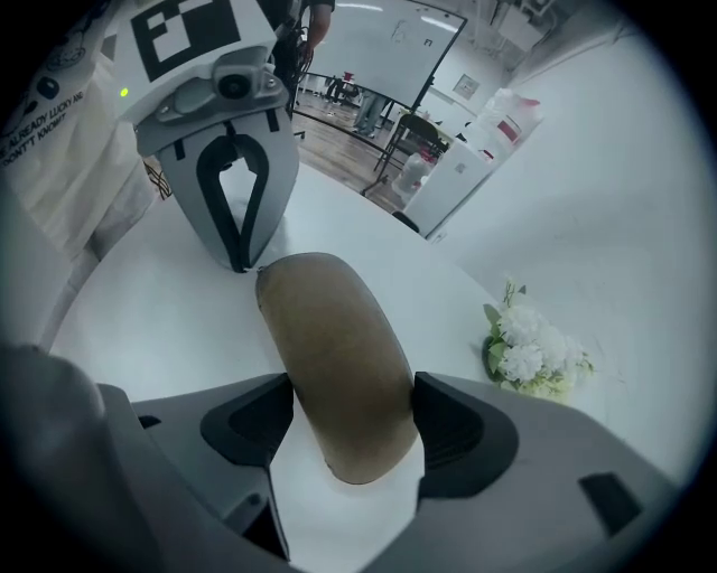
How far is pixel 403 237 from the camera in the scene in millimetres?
242

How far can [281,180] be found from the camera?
9.8 centimetres

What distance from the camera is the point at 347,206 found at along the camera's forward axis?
9.10 inches

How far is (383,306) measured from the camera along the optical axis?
179 mm

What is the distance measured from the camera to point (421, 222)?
141.0 cm

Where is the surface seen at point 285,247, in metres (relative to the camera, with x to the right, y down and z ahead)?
(-0.075, -0.043, 0.167)

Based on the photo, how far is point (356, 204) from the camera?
0.241 metres

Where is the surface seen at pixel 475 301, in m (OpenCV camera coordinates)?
(0.193, 0.021, 0.241)

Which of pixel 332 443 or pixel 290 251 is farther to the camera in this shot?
pixel 290 251

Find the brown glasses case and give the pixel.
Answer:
(329, 335)

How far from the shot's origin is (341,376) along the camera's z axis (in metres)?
0.076

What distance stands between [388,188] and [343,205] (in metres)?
2.012

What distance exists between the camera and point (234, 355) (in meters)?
0.111

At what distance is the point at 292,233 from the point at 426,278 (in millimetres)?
179

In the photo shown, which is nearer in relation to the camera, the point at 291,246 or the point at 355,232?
the point at 291,246

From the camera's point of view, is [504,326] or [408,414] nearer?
[408,414]

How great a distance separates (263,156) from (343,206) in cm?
15.1

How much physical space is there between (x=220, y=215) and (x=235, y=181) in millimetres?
152
